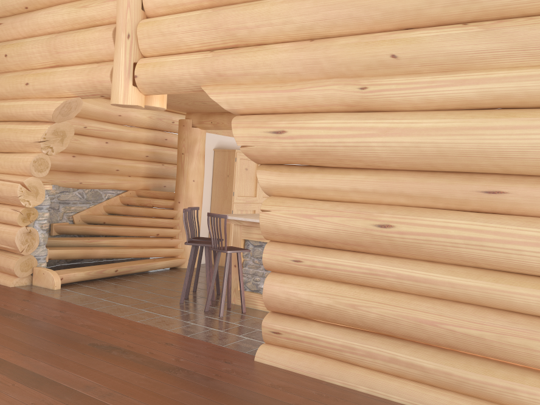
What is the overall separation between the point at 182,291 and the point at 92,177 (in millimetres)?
3941

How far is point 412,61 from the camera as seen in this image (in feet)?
14.9

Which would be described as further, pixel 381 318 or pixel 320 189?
pixel 320 189

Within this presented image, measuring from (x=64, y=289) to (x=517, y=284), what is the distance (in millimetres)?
6340

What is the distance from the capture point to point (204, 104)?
932cm

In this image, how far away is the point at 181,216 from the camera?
34.8ft

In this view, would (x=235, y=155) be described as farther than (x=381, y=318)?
Yes

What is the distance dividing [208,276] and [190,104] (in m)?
3.31

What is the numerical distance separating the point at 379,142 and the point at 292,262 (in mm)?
1433

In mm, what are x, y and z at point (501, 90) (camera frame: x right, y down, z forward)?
(1803, -867, 4135)

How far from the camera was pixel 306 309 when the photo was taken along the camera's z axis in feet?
16.7

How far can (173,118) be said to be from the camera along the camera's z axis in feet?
38.8

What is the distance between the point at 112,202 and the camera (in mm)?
10892

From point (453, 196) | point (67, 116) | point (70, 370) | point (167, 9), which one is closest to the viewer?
point (453, 196)

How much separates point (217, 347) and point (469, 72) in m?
3.63

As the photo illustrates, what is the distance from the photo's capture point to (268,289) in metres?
5.33

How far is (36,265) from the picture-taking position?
825cm

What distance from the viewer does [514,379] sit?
406 cm

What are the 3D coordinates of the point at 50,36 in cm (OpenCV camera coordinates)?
(-304, -230, 758)

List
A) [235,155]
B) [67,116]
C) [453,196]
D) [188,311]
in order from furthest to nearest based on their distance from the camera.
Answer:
[235,155]
[67,116]
[188,311]
[453,196]

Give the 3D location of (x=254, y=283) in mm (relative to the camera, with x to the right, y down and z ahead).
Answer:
(-217, 1135, 7612)

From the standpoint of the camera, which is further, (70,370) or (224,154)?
(224,154)

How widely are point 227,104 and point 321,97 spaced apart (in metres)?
1.18
